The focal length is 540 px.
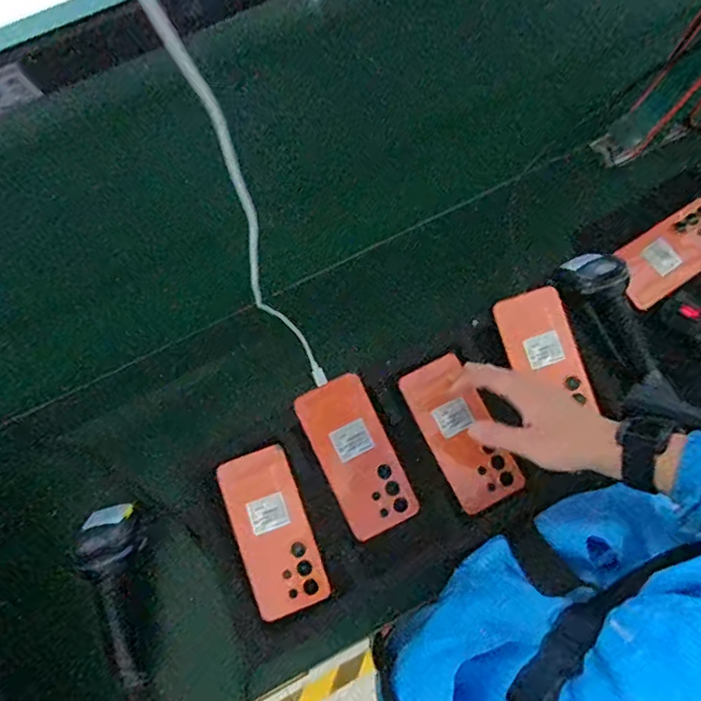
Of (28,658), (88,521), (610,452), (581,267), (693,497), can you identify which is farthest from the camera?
(581,267)

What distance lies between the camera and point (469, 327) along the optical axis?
2.064 ft

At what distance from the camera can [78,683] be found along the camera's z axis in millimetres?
495

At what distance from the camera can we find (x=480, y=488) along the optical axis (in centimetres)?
58.8

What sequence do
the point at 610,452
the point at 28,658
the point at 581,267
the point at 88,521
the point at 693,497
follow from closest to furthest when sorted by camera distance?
the point at 693,497 → the point at 610,452 → the point at 28,658 → the point at 88,521 → the point at 581,267

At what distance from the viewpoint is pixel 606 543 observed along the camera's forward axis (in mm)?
398

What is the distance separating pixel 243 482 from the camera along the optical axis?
1.922ft

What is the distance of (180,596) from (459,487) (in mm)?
312

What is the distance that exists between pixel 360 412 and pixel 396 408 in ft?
0.151

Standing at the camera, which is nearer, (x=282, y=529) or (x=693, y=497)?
(x=693, y=497)

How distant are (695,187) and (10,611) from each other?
88.8cm

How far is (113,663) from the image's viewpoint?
1.695ft

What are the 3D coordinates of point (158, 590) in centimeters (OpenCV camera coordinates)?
(-19.4, 24.2, 55.0)

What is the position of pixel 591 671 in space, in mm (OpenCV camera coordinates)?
(141, 188, 319)

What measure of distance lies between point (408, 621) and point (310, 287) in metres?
0.377

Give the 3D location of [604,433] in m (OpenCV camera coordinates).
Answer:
(0.205, 0.067, 0.437)

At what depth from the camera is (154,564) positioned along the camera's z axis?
55.3cm

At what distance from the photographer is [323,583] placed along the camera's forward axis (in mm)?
567

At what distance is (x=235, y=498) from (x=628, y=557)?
377mm

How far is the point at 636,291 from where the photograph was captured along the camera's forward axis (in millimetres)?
662

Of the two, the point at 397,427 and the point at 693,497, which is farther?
the point at 397,427

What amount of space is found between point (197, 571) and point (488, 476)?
325mm

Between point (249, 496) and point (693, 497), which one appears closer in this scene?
point (693, 497)
